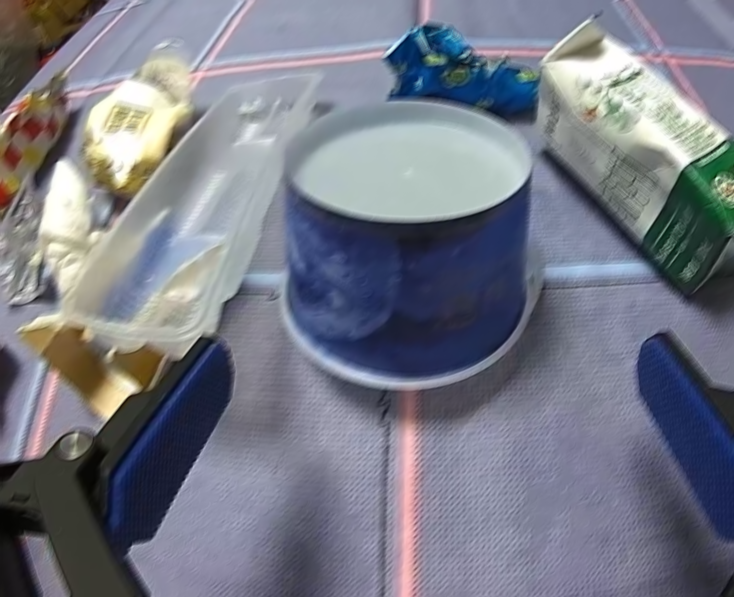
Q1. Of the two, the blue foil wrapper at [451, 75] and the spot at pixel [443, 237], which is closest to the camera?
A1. The spot at pixel [443, 237]

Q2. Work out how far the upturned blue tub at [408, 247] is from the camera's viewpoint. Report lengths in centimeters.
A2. 11.1 centimetres

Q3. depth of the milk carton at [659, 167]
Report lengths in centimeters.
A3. 13.9 centimetres

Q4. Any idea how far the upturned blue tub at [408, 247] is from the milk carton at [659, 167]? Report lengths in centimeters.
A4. 9.7 centimetres

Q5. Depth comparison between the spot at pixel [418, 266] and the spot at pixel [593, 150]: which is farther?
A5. The spot at pixel [593, 150]

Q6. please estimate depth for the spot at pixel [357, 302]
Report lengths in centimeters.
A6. 12.4 centimetres

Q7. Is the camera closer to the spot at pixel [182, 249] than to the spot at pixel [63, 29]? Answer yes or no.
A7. Yes

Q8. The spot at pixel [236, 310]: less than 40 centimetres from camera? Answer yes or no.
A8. Yes

